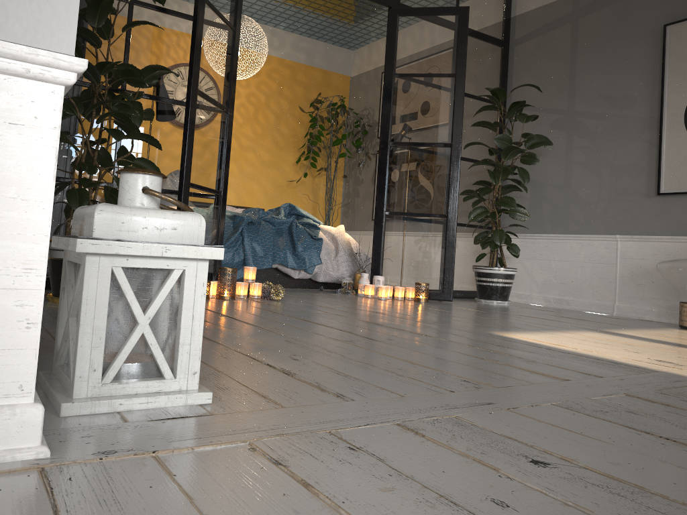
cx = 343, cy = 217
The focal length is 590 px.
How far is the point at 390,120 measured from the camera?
15.5 feet

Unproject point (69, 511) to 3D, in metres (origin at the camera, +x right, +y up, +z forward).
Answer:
(-0.33, -0.35, 0.71)

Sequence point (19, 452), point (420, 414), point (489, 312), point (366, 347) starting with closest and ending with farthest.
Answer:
point (19, 452) < point (420, 414) < point (366, 347) < point (489, 312)

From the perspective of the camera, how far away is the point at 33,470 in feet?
2.71

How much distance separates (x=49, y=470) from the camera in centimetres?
83

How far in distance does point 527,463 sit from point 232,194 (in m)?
6.11

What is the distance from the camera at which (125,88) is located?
3.64 metres

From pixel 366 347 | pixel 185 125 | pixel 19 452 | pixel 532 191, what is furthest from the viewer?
pixel 532 191

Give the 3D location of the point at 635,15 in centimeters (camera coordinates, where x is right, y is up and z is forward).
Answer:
(221, 153, 450)

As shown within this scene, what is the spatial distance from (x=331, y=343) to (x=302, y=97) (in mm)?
5605

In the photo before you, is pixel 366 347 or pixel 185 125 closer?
pixel 366 347

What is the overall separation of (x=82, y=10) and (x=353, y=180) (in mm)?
4667

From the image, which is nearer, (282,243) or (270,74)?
(282,243)

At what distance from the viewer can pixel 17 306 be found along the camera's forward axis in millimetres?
868

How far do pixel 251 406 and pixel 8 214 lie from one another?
24.4 inches

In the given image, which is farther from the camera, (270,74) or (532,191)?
(270,74)

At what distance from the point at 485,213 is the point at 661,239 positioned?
1223 mm

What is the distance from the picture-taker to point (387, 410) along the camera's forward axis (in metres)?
1.26

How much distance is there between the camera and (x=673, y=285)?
146 inches

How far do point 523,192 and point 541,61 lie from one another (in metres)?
1.16

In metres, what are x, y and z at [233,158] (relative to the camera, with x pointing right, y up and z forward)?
(-1.28, 0.68, 6.86)

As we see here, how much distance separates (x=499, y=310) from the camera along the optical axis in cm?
410

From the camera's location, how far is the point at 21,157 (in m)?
0.87
